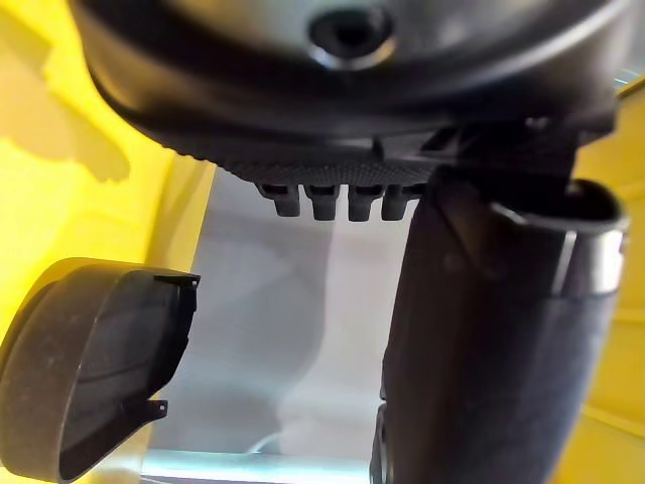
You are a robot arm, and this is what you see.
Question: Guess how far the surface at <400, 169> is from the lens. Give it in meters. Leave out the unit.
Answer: 0.064

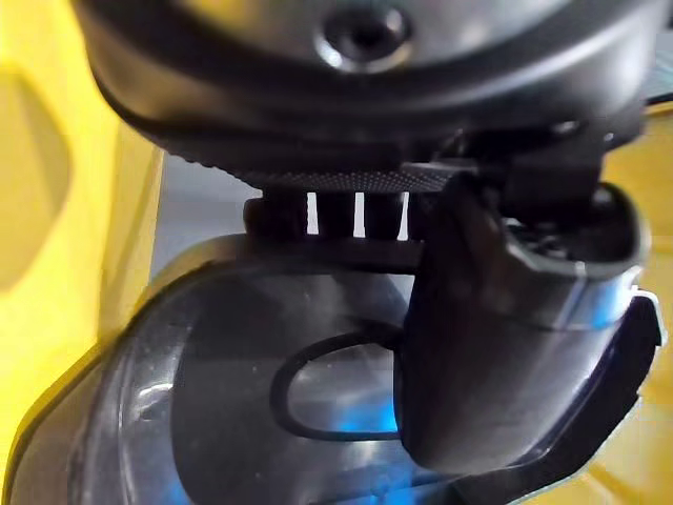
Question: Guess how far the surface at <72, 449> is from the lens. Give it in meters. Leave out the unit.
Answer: 0.062

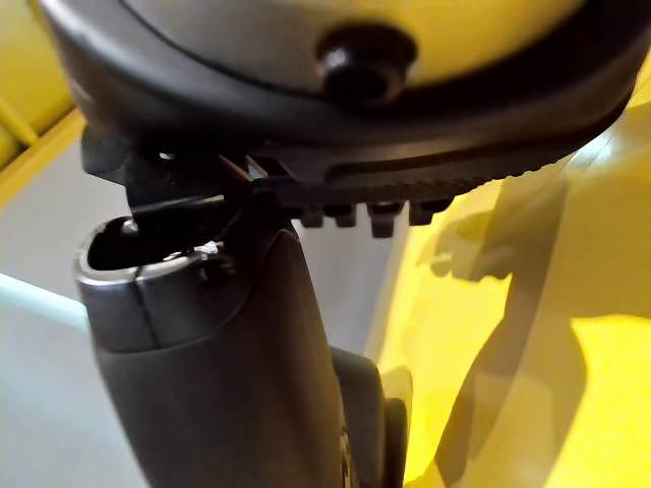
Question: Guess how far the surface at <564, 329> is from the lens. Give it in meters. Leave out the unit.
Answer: 0.098

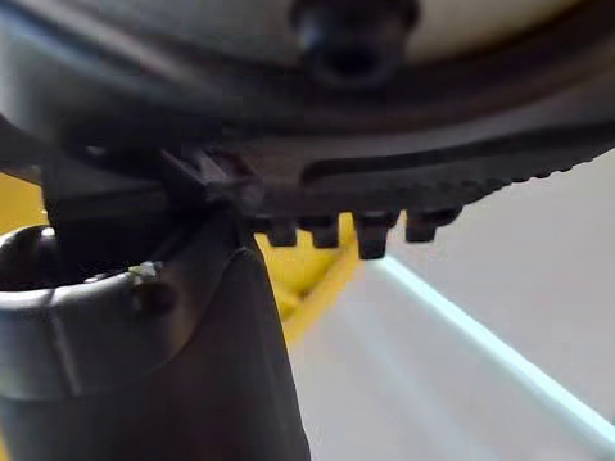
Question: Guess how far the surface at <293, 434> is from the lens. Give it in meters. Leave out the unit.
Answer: 0.074

